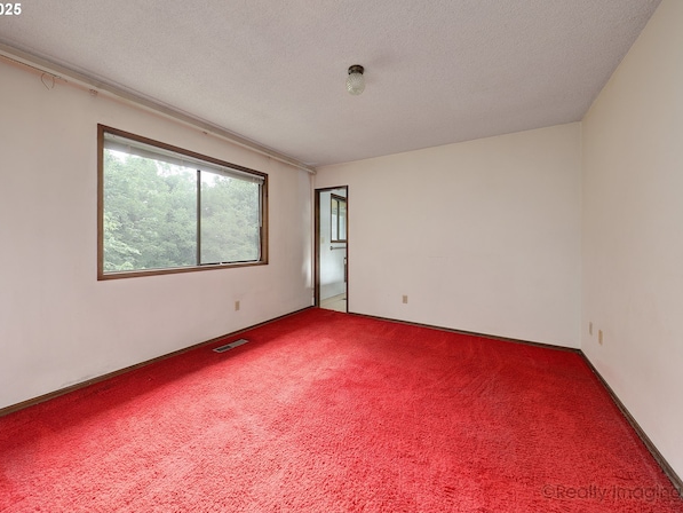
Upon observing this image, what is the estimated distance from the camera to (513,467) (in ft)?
4.80

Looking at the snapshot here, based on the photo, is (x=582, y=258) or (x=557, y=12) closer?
(x=557, y=12)

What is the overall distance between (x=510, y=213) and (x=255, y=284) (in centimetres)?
345

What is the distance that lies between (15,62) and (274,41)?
1.81 metres

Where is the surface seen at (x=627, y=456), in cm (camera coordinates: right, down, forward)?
(160, 112, 156)

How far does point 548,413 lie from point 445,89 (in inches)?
104

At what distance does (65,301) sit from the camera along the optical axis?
2084 millimetres

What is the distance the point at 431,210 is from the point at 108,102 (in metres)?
3.73

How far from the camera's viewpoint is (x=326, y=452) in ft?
5.02

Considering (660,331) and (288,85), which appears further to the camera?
(288,85)

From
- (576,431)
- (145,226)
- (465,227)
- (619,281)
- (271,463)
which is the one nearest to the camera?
(271,463)

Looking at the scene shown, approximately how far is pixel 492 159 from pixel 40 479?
4.65 metres

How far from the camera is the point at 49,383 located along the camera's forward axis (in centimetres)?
200

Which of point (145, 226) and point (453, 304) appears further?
point (453, 304)

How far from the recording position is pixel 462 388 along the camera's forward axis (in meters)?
2.27

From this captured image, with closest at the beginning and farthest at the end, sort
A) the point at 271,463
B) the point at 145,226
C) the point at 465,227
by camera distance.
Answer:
the point at 271,463
the point at 145,226
the point at 465,227

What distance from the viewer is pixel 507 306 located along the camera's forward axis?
3427 mm

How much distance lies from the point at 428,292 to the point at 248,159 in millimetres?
3132

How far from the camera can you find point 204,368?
2565 millimetres

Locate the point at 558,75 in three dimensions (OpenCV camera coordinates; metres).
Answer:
(1.71, -1.43, 2.19)

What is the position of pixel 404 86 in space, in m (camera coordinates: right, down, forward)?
(0.53, -1.44, 2.32)

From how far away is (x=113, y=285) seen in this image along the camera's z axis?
236cm

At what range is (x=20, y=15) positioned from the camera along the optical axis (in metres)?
1.54
